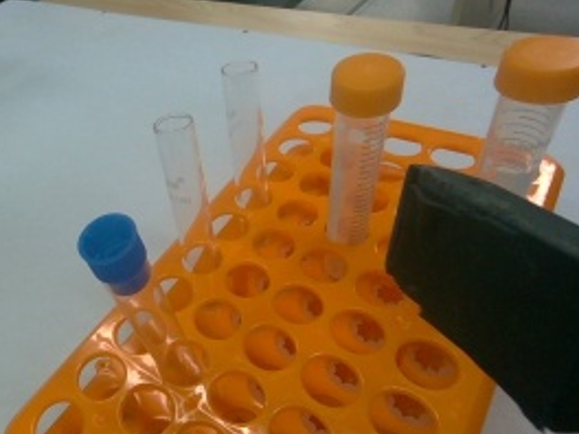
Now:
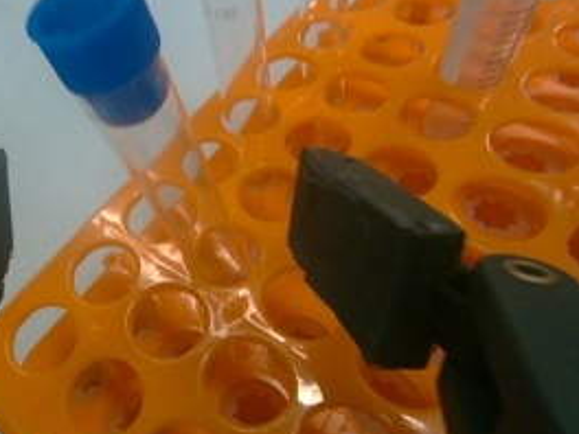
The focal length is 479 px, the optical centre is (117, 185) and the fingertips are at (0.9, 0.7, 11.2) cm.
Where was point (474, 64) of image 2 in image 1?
[345, 229]
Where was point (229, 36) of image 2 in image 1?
[185, 212]
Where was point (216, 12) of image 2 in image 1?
[176, 198]
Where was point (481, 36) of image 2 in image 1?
[347, 210]
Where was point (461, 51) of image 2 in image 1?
[336, 220]
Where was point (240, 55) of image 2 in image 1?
[192, 218]
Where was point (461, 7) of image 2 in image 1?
[331, 196]
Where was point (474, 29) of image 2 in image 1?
[343, 206]
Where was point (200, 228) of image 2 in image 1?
[169, 342]
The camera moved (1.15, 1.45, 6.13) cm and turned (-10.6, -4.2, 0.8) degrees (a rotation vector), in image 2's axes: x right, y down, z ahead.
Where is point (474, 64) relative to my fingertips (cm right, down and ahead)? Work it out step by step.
Same point in image 1: (345, 229)
Lens distortion: small
Corrected for the turn = (345, 229) rotated by (10.6, 4.2, -0.8) degrees = (390, 136)
Disparity in x = 390 − 474 = -84 px
Pixels from centre = 390 − 117 = 273 px
Depth = (focal length × move right − pixels from centre × move ahead) / disparity = (479 × 1.15 − 273 × 6.13) / (-84) = (550.85 − 1673.49) / (-84) = -1122.64 / (-84) = 13.4 cm
Right of the camera = (x − centre x) × depth / focal length = (474 − 117) × 13.4 / 479 = 10.0 cm
Down from the camera = (y − centre y) × depth / focal length = (64 − 185) × 13.4 / 479 = -3.4 cm
From the fingertips = (right, down, depth) − fingertips = (10.0, -3.4, 13.4) − (0.9, 0.7, 11.2) = (9.1, -4.1, 2.2) cm
Between the fingers? no
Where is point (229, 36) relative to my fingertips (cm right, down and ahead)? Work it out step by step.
Same point in image 1: (185, 212)
Lens distortion: small
Corrected for the turn = (185, 212) rotated by (10.6, 4.2, -0.8) degrees = (222, 122)
Disparity in y = 122 − 36 = 86 px
Pixels from centre = 122 − 185 = -63 px
Depth = (focal length × move down − pixels from centre × move ahead) / disparity = (479 × 1.45 − (-63) × 6.13) / 86 = (694.55 − (-386.19)) / 86 = 1080.74 / 86 = 12.6 cm
Right of the camera = (x − centre x) × depth / focal length = (229 − 117) × 12.6 / 479 = 2.9 cm
Down from the camera = (y − centre y) × depth / focal length = (36 − 185) × 12.6 / 479 = -3.9 cm
From the fingertips = (right, down, depth) − fingertips = (2.9, -3.9, 12.6) − (0.9, 0.7, 11.2) = (2.0, -4.6, 1.4) cm
Between the fingers? no
